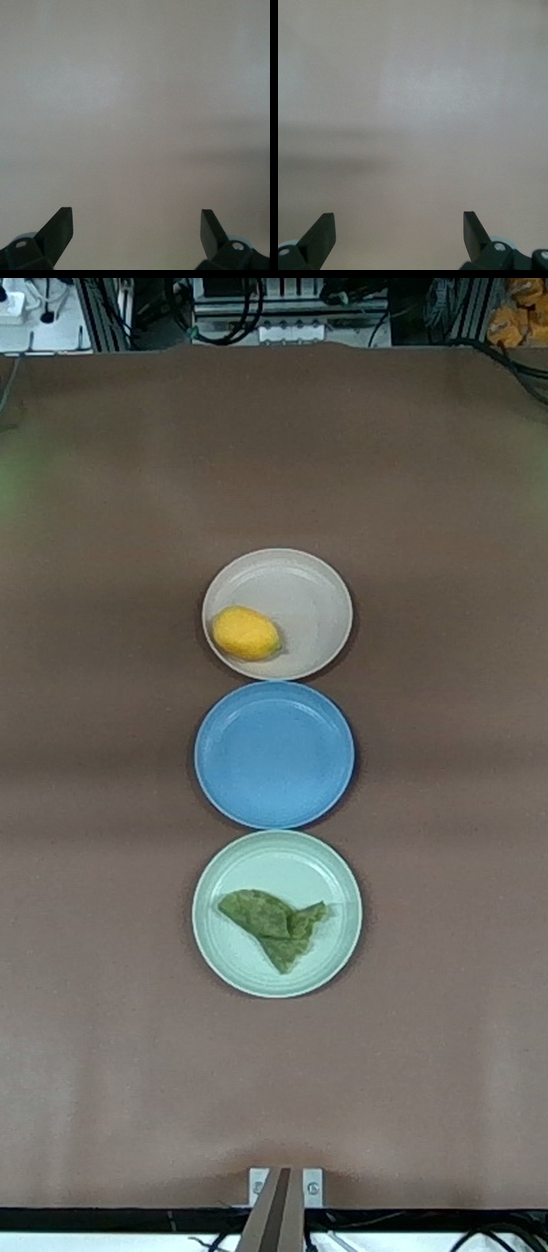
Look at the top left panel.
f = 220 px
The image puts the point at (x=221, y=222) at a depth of 62.2 centimeters.
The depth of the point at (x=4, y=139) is 66.0 centimeters.
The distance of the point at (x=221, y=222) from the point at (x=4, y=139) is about 68.1 centimeters.
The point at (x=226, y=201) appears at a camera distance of 61.1 centimeters.
